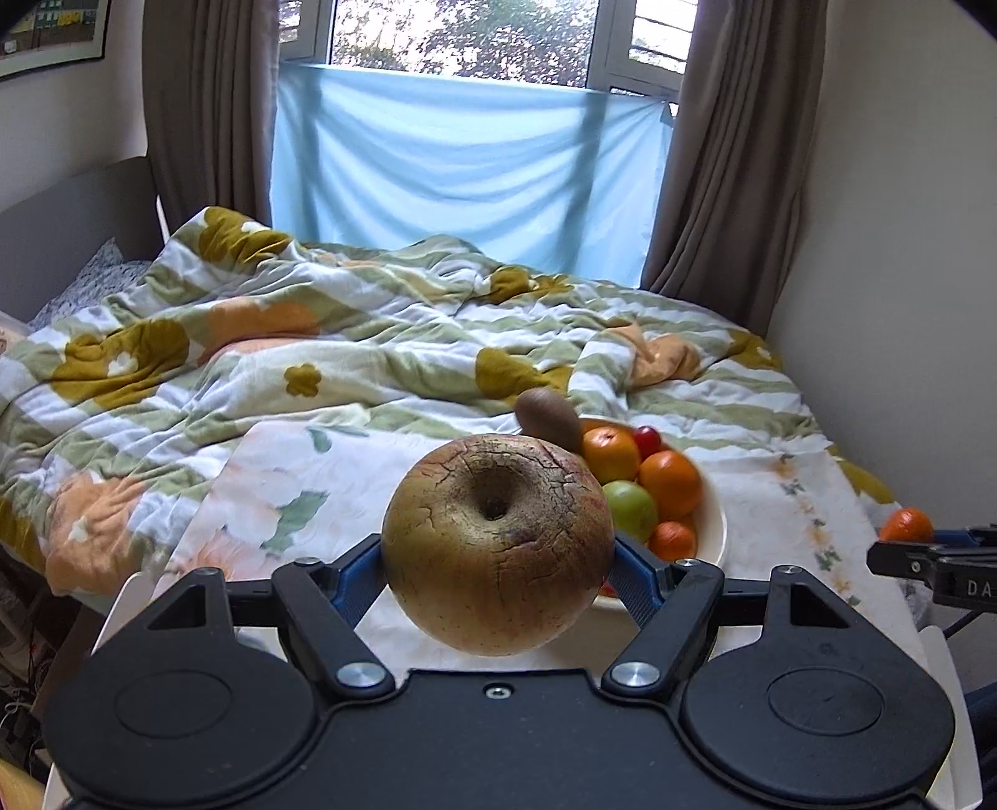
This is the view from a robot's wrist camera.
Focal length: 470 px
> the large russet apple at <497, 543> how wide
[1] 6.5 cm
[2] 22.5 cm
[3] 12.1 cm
[1] 6.5 cm
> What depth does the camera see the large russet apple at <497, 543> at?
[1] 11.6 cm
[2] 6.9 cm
[1] 11.6 cm
